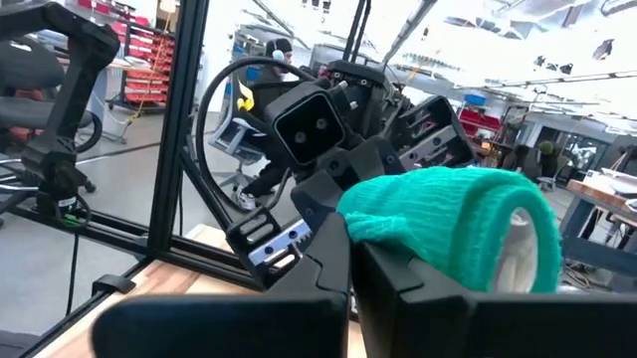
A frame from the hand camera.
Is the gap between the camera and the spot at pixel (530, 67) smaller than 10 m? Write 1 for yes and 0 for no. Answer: 1
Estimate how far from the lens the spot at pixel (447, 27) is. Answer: The spot at pixel (447, 27) appears at a camera distance of 4.857 m.
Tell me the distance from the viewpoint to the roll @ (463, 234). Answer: In this image, the depth of the roll @ (463, 234) is roughly 0.081 m.
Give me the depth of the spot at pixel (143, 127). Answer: From the lens, the spot at pixel (143, 127) is about 4.223 m away.
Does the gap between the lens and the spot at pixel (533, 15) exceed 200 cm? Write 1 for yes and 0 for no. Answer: 1
